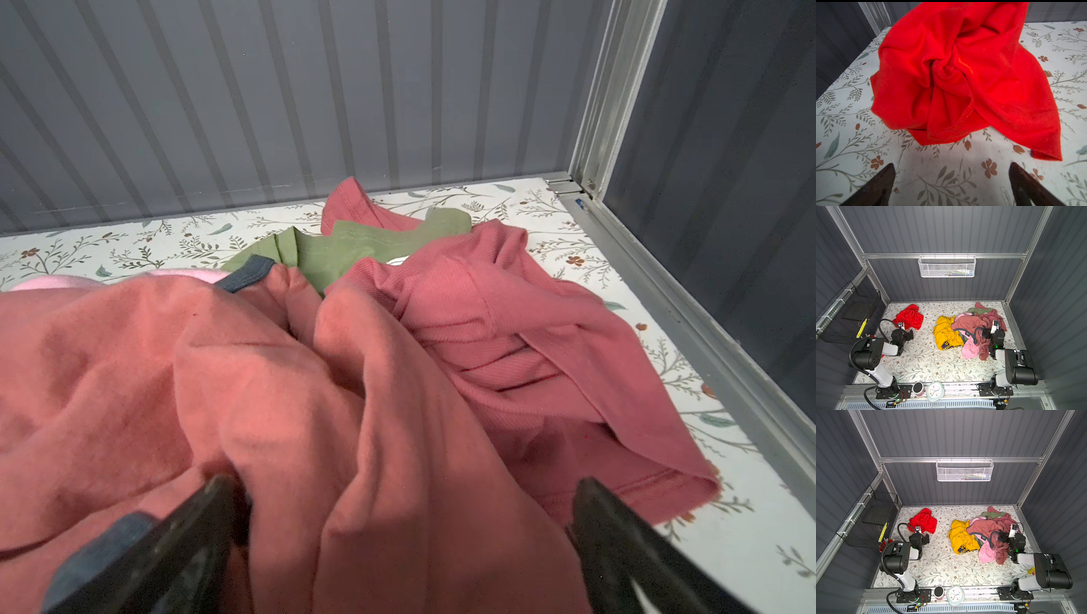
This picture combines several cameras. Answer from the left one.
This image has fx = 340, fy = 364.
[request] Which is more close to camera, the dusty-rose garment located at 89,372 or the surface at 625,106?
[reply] the dusty-rose garment located at 89,372
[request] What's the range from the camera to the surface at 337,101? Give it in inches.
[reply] 15in
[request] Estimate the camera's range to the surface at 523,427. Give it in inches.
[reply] 7in
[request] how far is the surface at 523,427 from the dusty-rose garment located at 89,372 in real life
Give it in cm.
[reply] 20cm
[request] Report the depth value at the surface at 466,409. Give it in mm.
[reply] 156mm
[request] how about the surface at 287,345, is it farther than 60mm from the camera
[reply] yes
